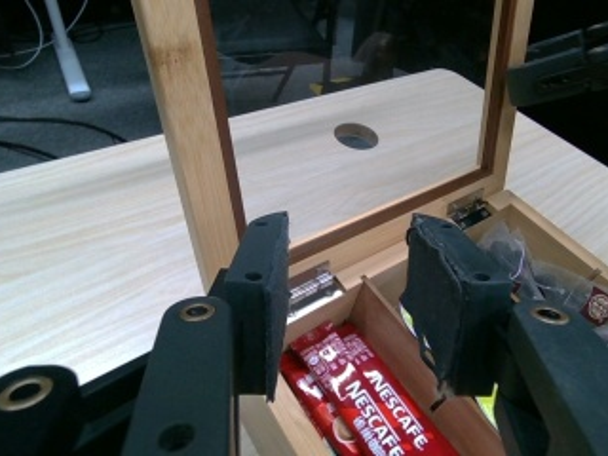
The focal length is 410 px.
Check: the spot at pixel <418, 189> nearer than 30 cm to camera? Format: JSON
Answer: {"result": true}
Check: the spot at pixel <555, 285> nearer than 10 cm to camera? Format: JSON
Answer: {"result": false}
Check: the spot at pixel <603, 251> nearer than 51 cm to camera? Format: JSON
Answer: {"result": true}
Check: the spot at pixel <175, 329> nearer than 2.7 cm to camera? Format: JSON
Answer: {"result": false}
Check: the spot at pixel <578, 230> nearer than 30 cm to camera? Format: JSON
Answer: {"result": false}
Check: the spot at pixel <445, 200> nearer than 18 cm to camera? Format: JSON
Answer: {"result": false}
